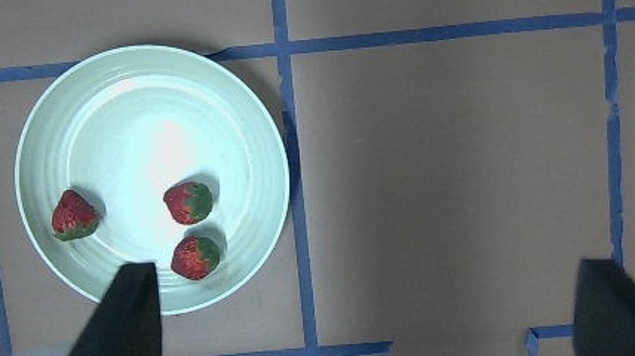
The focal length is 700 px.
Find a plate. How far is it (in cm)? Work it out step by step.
Position in the image: (144, 119)
Edges: (16, 153), (288, 201)
Span in pixels = √((288 - 16)² + (201 - 153)²) = 276 px
Actual span ≈ 19.7 cm
Depth = focal length × actual span / span in pixels = 700 × 19.7 / 276 = 50.0 cm
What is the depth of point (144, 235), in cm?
52.3
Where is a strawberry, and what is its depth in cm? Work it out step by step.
Position in the image: (74, 220)
Edges: (55, 209), (95, 228)
Span in pixels = √((95 - 55)² + (228 - 209)²) = 44 px
Actual span ≈ 3.1 cm
Depth = focal length × actual span / span in pixels = 700 × 3.1 / 44 = 49.3 cm
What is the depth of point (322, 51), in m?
0.509
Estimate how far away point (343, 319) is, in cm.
53.7
